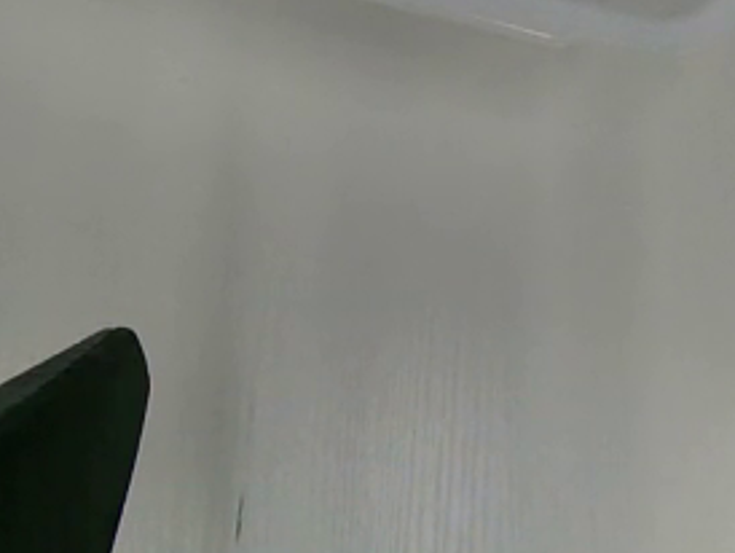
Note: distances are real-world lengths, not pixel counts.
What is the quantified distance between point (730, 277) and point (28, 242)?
0.271 m

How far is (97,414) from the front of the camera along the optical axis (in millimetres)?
132

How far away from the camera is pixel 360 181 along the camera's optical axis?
0.397 metres

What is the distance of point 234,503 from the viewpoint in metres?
0.378

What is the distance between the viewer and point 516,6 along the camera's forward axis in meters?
0.304

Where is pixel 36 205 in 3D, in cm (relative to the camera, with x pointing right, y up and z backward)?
(-11.5, 2.5, -37.6)

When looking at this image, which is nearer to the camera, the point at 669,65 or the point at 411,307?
the point at 411,307

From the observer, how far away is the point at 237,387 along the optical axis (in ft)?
1.253

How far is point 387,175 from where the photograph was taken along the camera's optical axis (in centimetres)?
40.0

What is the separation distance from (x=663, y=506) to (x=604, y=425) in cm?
4.0

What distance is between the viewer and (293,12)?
40.0 cm

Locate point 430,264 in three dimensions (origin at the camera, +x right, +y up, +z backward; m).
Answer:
(0.025, 0.005, -0.399)

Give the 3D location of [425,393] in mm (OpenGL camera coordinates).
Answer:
(22, -43, -393)

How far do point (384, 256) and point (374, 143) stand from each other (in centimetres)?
4.3

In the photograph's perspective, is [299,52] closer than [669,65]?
Yes

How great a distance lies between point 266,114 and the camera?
0.394 meters

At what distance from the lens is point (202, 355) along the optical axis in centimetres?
38.1

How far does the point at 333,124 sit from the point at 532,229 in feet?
0.286

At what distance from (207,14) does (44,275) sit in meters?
0.112

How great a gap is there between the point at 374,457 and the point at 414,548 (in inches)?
1.42
